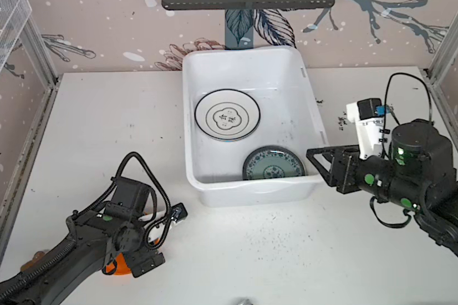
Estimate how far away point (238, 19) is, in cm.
114.5
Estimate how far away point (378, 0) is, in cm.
108.7
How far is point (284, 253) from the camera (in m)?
0.889
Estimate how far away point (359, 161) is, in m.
0.616
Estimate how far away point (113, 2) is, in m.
1.087
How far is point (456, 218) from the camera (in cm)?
48.5
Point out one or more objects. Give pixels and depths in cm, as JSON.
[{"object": "white plate green rim", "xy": [222, 114], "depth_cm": 111.1}, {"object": "teal patterned plate", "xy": [270, 162], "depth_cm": 101.9}]
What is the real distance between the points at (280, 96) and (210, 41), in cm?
26.3
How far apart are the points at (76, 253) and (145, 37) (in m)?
0.751
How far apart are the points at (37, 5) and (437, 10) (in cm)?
107.5
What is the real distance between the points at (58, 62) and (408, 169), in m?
1.059
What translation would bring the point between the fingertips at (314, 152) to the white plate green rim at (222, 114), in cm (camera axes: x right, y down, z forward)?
-16.2, -6.2, 40.3
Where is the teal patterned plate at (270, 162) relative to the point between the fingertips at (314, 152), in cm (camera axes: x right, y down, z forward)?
-4.1, 5.7, 31.1
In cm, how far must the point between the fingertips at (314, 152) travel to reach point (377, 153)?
11.3
